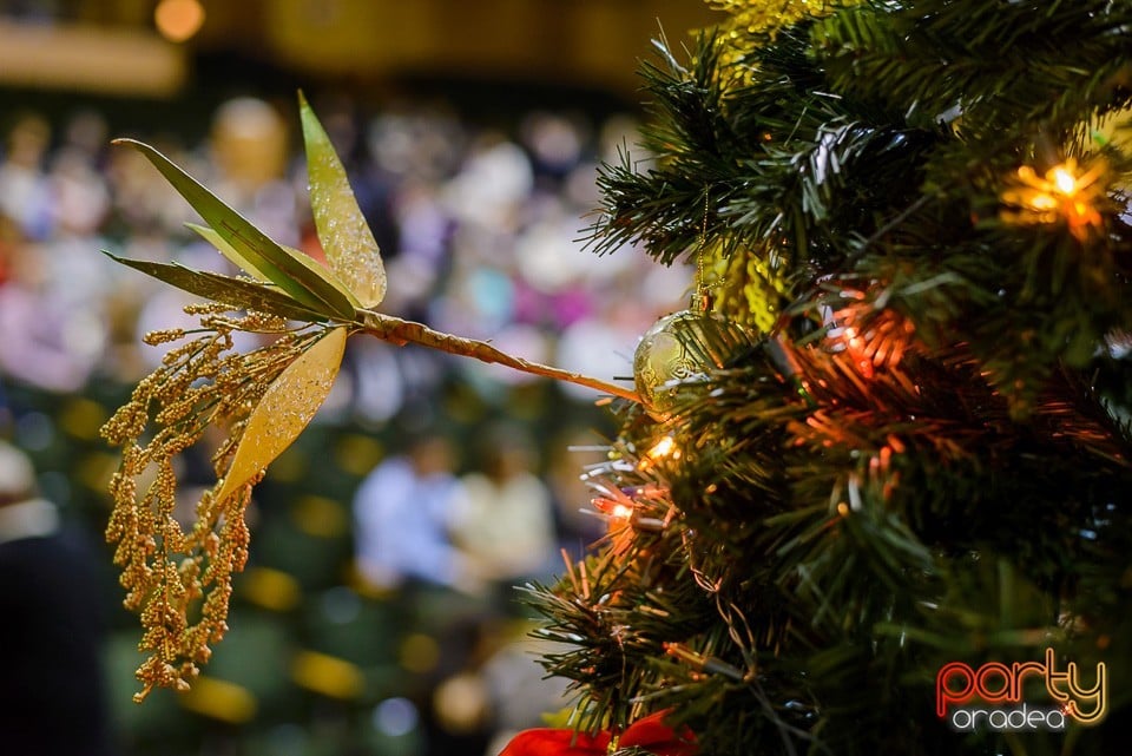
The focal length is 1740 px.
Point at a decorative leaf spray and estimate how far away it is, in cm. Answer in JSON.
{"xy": [243, 396], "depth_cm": 90.3}
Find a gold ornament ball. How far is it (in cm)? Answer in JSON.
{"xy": [678, 355], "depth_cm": 96.7}
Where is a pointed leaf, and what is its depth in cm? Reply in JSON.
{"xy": [251, 241], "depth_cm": 89.0}
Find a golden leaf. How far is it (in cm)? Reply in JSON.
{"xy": [341, 216], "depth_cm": 95.8}
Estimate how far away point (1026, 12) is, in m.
0.844
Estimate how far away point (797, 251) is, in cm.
91.3
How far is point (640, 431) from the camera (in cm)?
103.8
